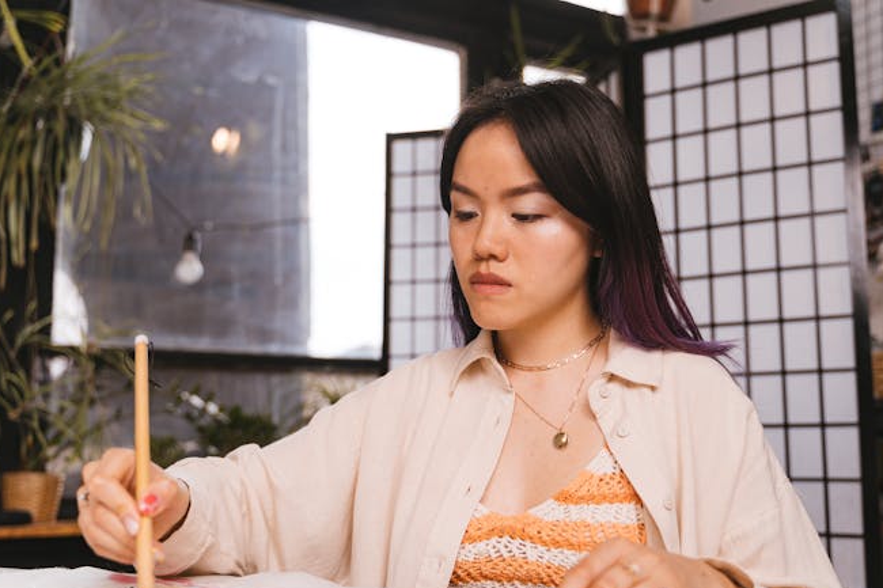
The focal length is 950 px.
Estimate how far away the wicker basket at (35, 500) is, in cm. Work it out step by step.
Edges: (0, 494), (62, 494)
Actual size ≈ 18.8 cm
Size in the image = 62 − 0 = 62 px
Distance from the camera = focal length × actual size / size in the image = 950 × 18.8 / 62 = 288.1 cm
